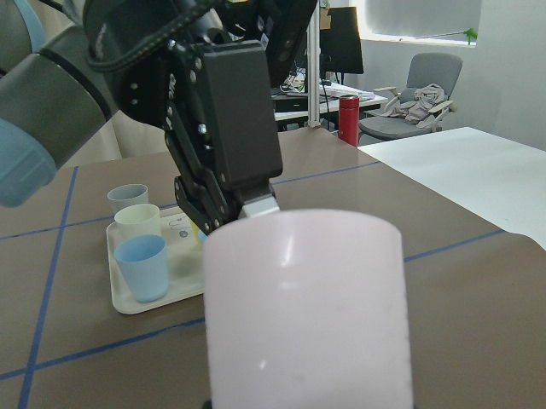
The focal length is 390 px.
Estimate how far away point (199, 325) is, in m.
0.564
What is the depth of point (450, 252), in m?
0.686
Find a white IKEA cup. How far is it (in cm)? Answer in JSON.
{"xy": [305, 310], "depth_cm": 13.2}
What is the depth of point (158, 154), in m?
1.232
